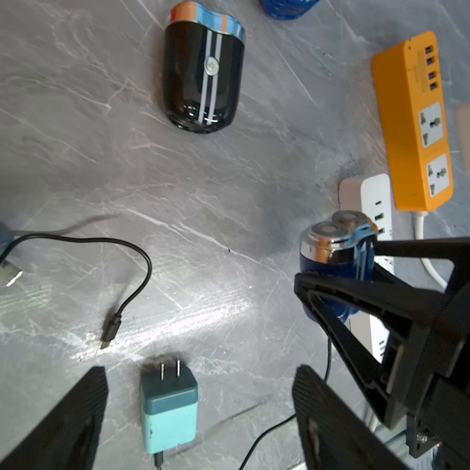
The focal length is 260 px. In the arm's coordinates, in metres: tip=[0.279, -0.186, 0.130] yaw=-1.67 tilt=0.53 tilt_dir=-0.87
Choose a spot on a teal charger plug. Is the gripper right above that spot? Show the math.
Teal charger plug: at (167, 390)
Going straight down, the gripper lands at: (144, 287)
Error right in the image ≈ 0.011 m
Error up in the image ≈ -0.068 m
Image right, in the arm's axes = (cos(yaw), sin(yaw)) = (cos(-1.67), sin(-1.67)) = (-0.099, -0.995)
Image up, in the arm's axes = (-sin(yaw), cos(yaw)) = (0.995, -0.099)
Move = error right · image right + error up · image up = 0.011 · (-0.099, -0.995) + (-0.068) · (0.995, -0.099) = (-0.069, -0.004) m
Target = tip + move = (0.279, -0.186) + (-0.069, -0.004) = (0.210, -0.190) m
Length of the move = √((-0.069)² + (-0.004)²) = 0.069 m
Lined up (within 0.02 m)? 0.069 ≥ 0.02, so no
